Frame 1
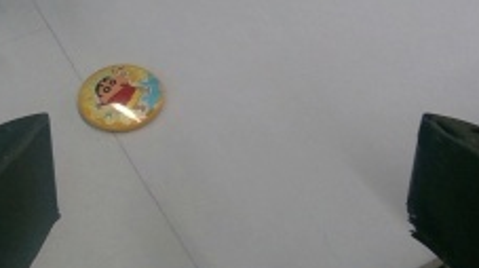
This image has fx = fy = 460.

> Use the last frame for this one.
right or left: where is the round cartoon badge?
left
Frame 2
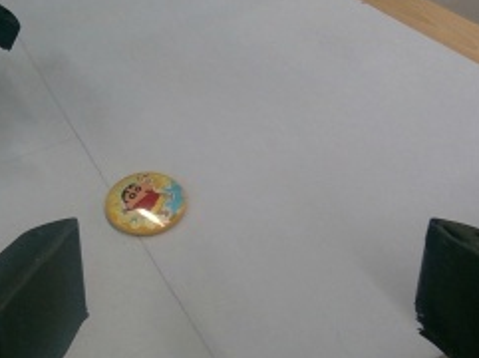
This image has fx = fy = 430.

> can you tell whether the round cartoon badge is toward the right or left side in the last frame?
left
